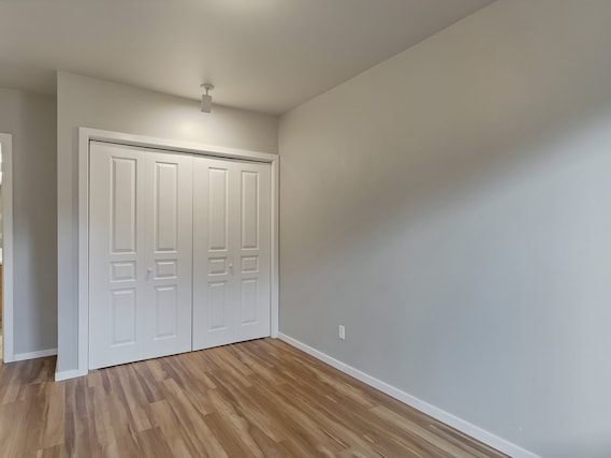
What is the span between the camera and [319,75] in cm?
308

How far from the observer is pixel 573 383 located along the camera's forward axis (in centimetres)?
182

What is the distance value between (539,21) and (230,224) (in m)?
3.09

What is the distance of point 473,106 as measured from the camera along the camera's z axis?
7.35 ft

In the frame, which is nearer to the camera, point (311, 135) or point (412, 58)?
point (412, 58)

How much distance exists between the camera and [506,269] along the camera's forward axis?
81.8 inches

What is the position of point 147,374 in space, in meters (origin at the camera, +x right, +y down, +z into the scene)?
(-1.41, 1.30, 3.04)

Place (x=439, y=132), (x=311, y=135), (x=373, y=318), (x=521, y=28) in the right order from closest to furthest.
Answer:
(x=521, y=28)
(x=439, y=132)
(x=373, y=318)
(x=311, y=135)

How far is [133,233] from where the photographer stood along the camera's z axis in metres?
3.28

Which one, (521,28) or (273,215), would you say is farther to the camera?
(273,215)

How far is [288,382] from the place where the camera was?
9.71 feet

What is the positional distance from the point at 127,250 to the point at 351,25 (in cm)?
272

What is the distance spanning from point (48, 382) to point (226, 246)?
1973 mm

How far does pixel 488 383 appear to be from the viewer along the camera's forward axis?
216 cm

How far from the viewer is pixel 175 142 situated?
3444 millimetres

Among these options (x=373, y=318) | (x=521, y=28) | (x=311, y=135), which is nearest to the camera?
(x=521, y=28)

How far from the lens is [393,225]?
2760mm

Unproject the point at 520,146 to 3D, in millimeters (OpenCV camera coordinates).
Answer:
(1213, -468, 2005)

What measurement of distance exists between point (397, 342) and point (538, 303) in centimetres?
107

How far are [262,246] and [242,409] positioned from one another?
1957mm

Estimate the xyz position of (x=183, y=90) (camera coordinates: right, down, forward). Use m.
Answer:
(-1.20, -1.35, 3.34)

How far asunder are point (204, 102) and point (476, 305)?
9.10 ft

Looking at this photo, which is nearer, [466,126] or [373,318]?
[466,126]
